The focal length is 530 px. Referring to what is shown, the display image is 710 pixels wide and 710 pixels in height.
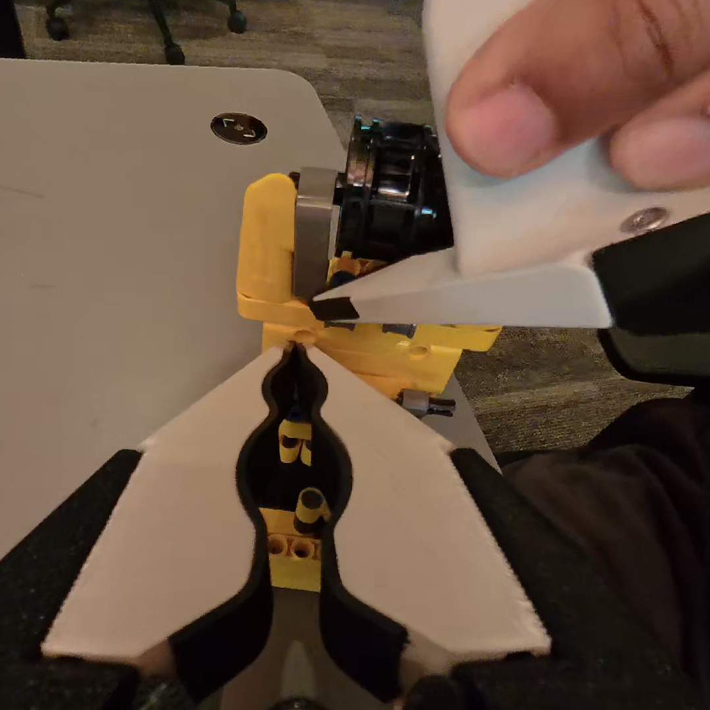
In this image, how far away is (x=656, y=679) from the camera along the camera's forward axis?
0.203 feet

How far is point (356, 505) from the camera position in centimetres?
8.3

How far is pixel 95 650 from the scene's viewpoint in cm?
5.8

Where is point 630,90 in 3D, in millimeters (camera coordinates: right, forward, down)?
(33, 74, -32)

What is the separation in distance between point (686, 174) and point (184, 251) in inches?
8.90

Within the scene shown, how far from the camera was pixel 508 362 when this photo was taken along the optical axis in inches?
52.14

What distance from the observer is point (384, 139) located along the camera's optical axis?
0.394ft

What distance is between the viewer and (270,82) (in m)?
0.384

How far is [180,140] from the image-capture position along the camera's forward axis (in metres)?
0.320

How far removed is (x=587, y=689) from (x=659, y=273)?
56 mm

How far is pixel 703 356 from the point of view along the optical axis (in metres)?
0.443

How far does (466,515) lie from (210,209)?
0.811ft

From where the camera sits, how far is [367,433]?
0.329ft

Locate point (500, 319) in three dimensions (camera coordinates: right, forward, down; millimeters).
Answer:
(26, 102, -6)

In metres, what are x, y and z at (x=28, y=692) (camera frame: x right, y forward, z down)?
(-0.037, 0.052, 0.038)
